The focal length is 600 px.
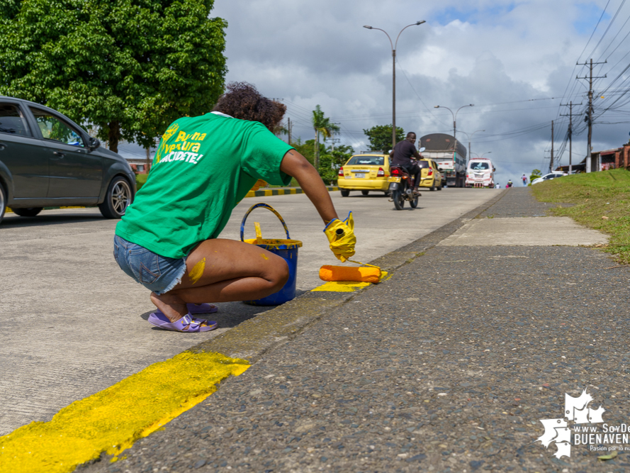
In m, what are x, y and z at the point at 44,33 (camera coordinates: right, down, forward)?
(-9.27, -6.94, 20.56)

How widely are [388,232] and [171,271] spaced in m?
5.62

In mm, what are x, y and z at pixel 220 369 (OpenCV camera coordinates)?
(-362, 508, 2285)

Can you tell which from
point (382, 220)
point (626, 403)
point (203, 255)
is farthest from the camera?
point (382, 220)

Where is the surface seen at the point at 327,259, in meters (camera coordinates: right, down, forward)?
(0.11, 0.21, 5.49)

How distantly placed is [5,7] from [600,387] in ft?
80.1

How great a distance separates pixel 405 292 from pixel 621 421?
1.99m

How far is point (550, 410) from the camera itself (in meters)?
1.86

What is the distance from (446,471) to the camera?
152cm

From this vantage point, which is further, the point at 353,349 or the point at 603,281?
the point at 603,281

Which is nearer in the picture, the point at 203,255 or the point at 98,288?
the point at 203,255

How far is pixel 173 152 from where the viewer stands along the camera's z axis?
9.74 feet

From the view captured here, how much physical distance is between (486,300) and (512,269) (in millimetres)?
1189

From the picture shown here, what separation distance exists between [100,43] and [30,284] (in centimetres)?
1821

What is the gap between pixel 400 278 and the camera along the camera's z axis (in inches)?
168

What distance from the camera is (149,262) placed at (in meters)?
2.83

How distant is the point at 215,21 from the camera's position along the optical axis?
23726 mm

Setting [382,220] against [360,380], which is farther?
[382,220]

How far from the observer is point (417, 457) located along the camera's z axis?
160 cm

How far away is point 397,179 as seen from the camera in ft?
42.5

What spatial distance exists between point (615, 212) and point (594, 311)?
6.53 metres

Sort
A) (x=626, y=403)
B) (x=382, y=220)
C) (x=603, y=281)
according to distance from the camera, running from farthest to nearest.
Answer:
(x=382, y=220)
(x=603, y=281)
(x=626, y=403)

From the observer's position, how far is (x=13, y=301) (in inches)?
142
